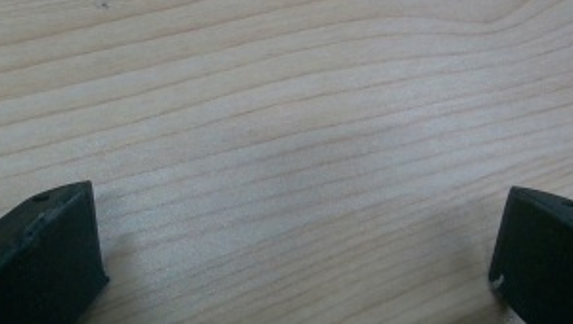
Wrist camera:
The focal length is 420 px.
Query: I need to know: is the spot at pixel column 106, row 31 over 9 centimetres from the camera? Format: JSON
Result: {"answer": true}
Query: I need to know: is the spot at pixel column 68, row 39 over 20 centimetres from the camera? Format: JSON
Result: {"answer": false}
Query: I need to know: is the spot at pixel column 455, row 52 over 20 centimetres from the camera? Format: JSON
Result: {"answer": false}
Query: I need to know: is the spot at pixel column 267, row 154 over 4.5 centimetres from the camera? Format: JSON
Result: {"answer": true}
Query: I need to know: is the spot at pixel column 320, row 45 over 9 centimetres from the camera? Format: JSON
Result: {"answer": true}
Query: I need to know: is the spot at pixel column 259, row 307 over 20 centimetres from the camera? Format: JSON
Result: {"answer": false}
